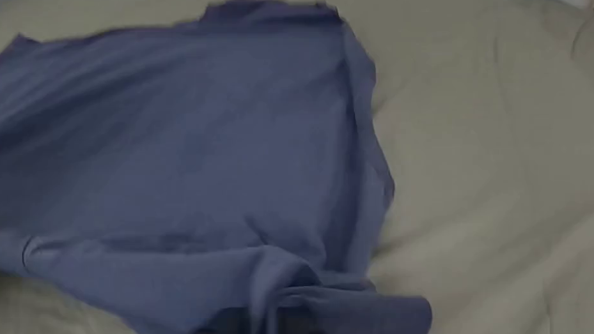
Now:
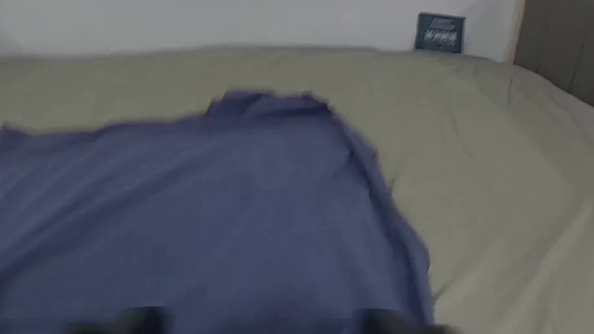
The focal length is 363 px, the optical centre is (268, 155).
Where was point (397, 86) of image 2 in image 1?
[440, 9]
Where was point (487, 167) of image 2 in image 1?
[524, 103]
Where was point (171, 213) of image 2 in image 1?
[121, 110]
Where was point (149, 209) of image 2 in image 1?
[103, 105]
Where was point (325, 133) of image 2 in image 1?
[323, 43]
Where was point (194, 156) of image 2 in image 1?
[170, 57]
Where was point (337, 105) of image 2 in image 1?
[348, 16]
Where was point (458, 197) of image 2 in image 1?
[471, 131]
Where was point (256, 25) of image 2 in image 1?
out of view
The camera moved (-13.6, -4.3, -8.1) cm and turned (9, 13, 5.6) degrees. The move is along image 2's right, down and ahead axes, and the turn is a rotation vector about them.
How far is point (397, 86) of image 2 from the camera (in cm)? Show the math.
In image 1: (440, 9)
Lens distortion: too large to triangulate
Estimated depth ≈ 78.4 cm
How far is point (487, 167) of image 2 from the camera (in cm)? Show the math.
In image 1: (524, 103)
Lens distortion: too large to triangulate
Estimated depth ≈ 51.3 cm
